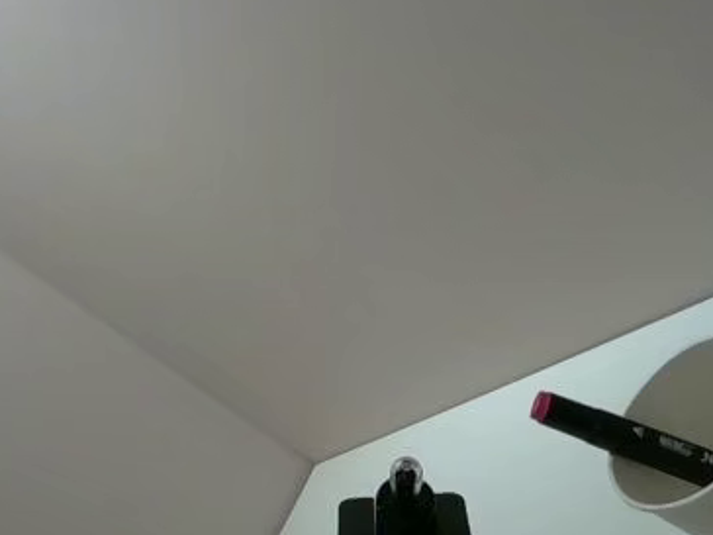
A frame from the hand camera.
How far are the red-capped marker seen at (627, 432) and the spot at (657, 193) from each other? No need to be exact.
=> roughly 241 mm
How far off is the red-capped marker seen at (627, 432) from whoever took this picture? No need to be exact.
=> roughly 322 mm
If you measured from the camera, would the spot at (237, 434) or the spot at (657, 193) be closer?
=> the spot at (657, 193)
What's the camera depth reading for the spot at (212, 291)? No need to be exact.
=> roughly 843 mm
